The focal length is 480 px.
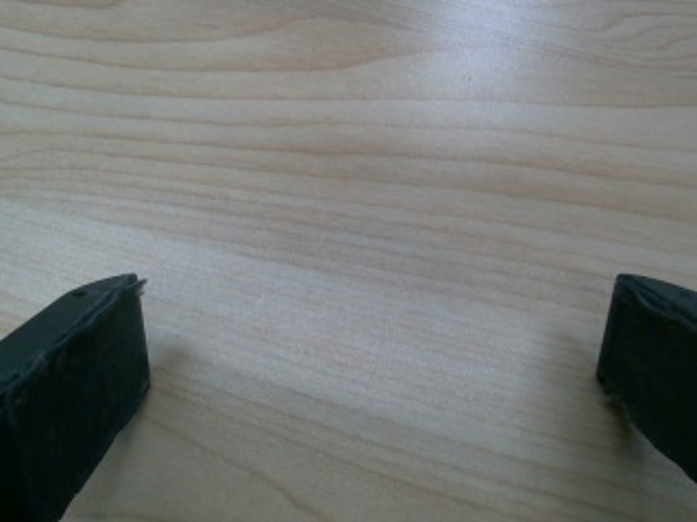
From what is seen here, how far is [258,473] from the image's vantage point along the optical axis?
0.095 meters

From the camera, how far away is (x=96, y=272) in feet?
0.368

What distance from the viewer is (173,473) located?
0.311 ft

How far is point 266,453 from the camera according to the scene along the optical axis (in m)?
0.097

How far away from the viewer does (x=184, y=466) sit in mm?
95

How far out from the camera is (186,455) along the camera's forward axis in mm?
96
